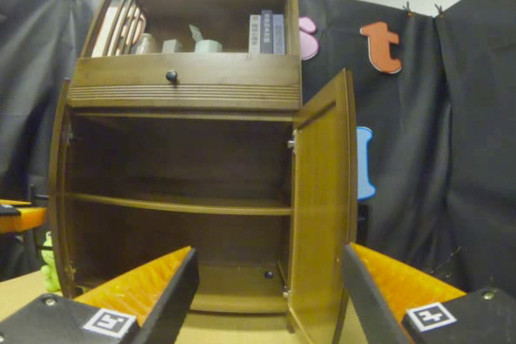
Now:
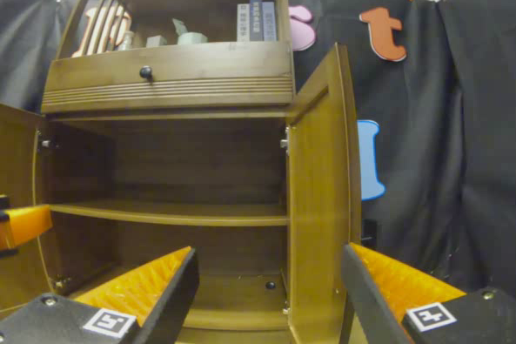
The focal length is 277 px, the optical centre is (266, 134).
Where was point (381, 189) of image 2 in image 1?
[372, 190]
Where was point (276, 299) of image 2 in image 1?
[274, 286]
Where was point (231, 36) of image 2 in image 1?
[243, 44]
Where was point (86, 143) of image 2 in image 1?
[104, 137]
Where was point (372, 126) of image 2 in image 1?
[367, 133]
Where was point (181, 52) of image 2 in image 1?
[202, 59]
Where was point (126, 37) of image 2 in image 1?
[143, 38]
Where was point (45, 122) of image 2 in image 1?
[69, 115]
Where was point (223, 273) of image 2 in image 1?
[224, 263]
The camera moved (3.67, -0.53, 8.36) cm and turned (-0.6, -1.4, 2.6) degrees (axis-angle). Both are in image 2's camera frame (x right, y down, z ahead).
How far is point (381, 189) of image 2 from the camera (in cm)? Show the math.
Match in image 1: (372, 190)
Lens distortion: too large to triangulate
Depth ≈ 90.8 cm
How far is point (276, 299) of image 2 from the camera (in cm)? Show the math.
Match in image 1: (274, 286)
Lens distortion: too large to triangulate
Depth ≈ 64.1 cm
